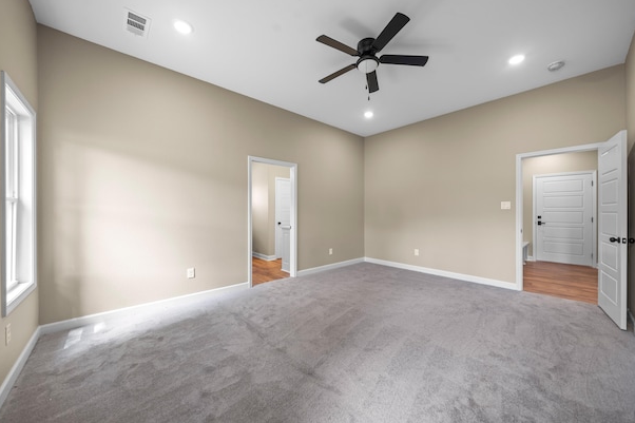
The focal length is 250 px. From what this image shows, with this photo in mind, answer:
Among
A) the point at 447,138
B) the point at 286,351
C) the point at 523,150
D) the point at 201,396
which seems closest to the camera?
the point at 201,396

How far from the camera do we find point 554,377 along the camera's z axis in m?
1.74

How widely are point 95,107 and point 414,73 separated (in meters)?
3.73

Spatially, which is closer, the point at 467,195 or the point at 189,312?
the point at 189,312

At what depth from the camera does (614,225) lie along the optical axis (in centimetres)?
253

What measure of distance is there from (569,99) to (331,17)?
3.41 m

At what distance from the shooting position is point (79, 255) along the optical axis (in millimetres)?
2639

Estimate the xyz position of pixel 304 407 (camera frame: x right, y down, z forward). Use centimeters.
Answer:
(-8, 121, 152)

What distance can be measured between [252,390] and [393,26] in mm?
2948

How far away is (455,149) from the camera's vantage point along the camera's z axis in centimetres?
436

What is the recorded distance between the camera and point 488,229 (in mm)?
3975

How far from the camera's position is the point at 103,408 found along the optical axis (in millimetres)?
1549

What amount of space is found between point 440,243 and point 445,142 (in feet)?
6.12

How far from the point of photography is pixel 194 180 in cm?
338

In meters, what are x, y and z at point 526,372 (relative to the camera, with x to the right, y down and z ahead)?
(1.57, 1.21, 1.80)

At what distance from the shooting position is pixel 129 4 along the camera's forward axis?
2203mm

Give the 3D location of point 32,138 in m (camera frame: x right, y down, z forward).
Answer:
(-2.58, -0.66, 2.30)

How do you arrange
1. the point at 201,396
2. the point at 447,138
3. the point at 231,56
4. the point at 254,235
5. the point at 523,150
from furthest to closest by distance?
the point at 254,235, the point at 447,138, the point at 523,150, the point at 231,56, the point at 201,396

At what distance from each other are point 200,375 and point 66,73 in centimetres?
323

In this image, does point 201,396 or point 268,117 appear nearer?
point 201,396

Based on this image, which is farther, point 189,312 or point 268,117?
point 268,117

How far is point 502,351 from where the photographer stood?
208 cm

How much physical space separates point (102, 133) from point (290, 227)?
2887mm
